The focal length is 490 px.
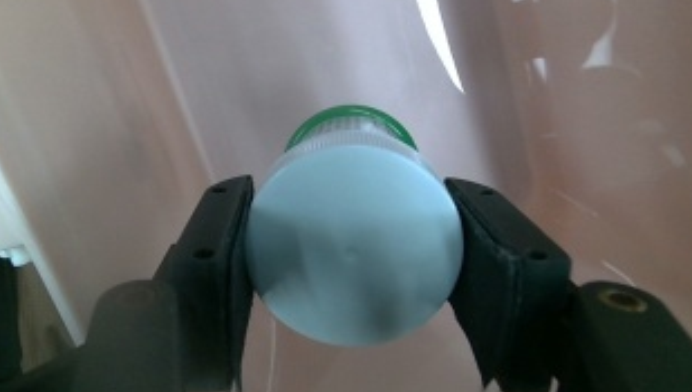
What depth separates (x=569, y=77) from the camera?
21.4cm

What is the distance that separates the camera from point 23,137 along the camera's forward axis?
0.346 feet

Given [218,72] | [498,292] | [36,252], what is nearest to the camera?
[498,292]

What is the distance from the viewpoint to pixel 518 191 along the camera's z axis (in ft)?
0.789

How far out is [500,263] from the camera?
7.7 centimetres

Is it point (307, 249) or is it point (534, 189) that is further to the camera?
point (534, 189)

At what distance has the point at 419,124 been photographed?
23.0cm

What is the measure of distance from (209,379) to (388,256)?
3.6 cm

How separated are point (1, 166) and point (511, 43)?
0.659 feet

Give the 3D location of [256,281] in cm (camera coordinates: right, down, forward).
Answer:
(-1.6, 1.5, 8.8)

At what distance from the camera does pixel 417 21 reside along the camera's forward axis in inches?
8.53

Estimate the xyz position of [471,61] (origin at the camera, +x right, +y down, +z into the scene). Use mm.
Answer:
(56, -61, 223)

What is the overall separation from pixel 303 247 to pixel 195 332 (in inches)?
0.91

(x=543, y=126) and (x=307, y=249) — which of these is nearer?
(x=307, y=249)

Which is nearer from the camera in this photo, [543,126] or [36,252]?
[36,252]

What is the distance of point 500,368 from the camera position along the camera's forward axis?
0.079 meters

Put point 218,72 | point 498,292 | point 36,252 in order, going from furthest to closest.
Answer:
point 218,72 → point 36,252 → point 498,292

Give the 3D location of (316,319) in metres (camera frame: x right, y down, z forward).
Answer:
(-0.006, 0.023, 0.090)

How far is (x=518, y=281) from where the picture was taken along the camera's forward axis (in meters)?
0.075

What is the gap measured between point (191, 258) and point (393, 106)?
0.169m

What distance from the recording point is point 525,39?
21.7 cm

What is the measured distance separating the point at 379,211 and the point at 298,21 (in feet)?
0.504
